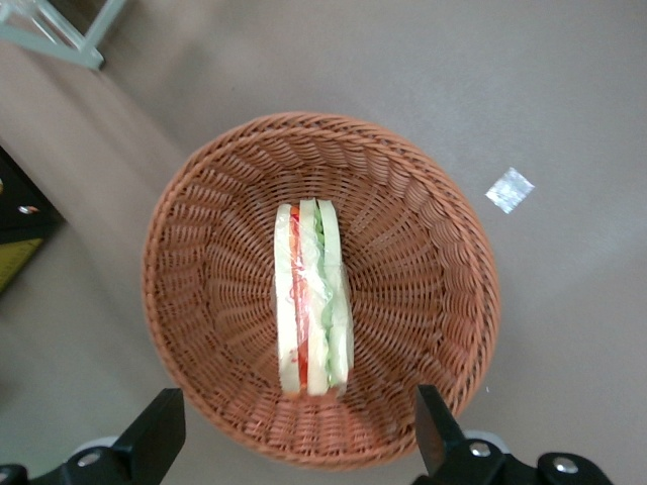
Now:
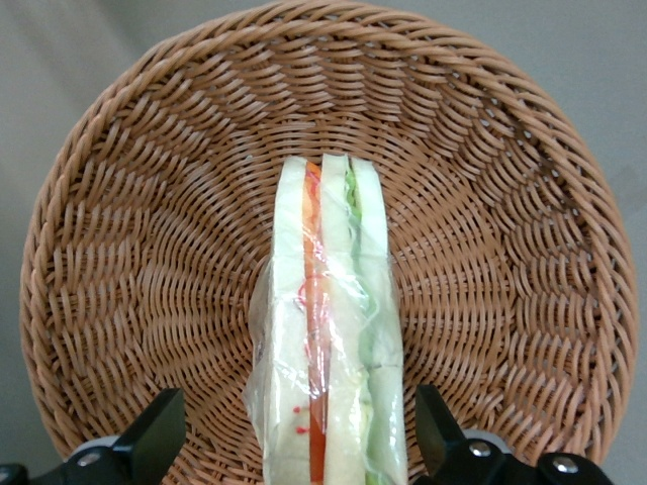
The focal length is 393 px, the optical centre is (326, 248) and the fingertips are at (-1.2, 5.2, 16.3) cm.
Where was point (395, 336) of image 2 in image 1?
[342, 309]
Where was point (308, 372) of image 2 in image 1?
[296, 332]
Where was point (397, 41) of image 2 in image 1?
[327, 134]
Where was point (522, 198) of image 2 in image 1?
[428, 209]
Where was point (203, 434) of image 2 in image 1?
[261, 378]
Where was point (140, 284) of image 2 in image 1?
[207, 291]
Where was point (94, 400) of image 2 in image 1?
[194, 363]
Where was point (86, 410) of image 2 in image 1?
[191, 369]
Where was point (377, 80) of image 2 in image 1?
[325, 150]
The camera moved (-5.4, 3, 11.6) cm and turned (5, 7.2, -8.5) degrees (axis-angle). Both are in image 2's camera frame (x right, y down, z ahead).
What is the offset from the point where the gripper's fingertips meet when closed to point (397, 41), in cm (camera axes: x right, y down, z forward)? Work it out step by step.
Match in image 1: (327, 134)
Lens distortion: small
Without the rotation = (327, 134) rotated by (-5, -7.2, 8.5) degrees = (292, 168)
Disparity in y = 168 − 41 = 127 px
Pixels from centre = 168 − 248 = -80 px
Depth = (focal length × move down − pixels from centre × move ahead) ÷ disparity = (393 × 3 − (-80) × 11.6) ÷ 127 = (1179 − (-928)) ÷ 127 = 2107 ÷ 127 = 16.6 cm
Right of the camera = (x − centre x) × depth ÷ focal length = (397 − 326) × 16.6 ÷ 393 = 3.0 cm
Down from the camera = (y − centre y) × depth ÷ focal length = (41 − 248) × 16.6 ÷ 393 = -8.7 cm
From the fingertips = (right, down, depth) − fingertips = (3.0, -8.7, 16.6) − (-1.2, 5.2, 16.3) = (4.2, -13.9, 0.3) cm
Between the fingers? no
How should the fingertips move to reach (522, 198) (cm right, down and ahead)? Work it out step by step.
Match in image 1: (428, 209)
Lens distortion: small
Without the rotation = (428, 209) rotated by (-5, -7.2, 8.5) degrees = (379, 255)
Disparity in x = 379 − 522 = -143 px
Pixels from centre = 379 − 326 = 53 px
Depth = (focal length × move right − pixels from centre × move ahead) ÷ disparity = (393 × (-5.4) − 53 × 11.6) ÷ (-143) = (-2122.2 − 614.8) ÷ (-143) = -2737 ÷ (-143) = 19.1 cm
Right of the camera = (x − centre x) × depth ÷ focal length = (522 − 326) × 19.1 ÷ 393 = 9.5 cm
Down from the camera = (y − centre y) × depth ÷ focal length = (198 − 248) × 19.1 ÷ 393 = -2.4 cm
From the fingertips = (right, down, depth) − fingertips = (9.5, -2.4, 19.1) − (-1.2, 5.2, 16.3) = (10.7, -7.6, 2.8) cm
Between the fingers? no
